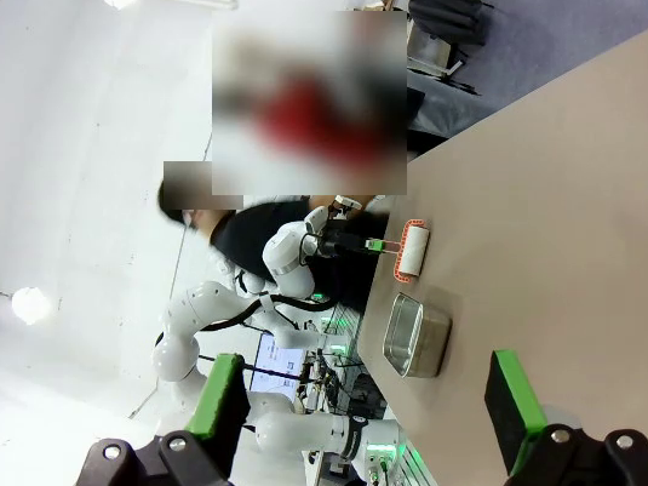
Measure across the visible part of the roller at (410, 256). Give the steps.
Physical size ≈ 13.5 cm
Edge pixels: (405, 281), (419, 220)
Size in pixels = √((419 - 405)² + (281 - 220)²) = 63 px
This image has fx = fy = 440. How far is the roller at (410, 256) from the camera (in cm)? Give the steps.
Depth = focal length × physical size / size in pixels = 440 × 13.5 / 63 = 94.3 cm
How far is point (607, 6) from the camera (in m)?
1.739
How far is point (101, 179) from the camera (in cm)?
405.7
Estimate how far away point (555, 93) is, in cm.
54.1
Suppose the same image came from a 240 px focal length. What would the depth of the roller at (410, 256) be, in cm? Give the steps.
Depth = focal length × physical size / size in pixels = 240 × 13.5 / 63 = 51.4 cm
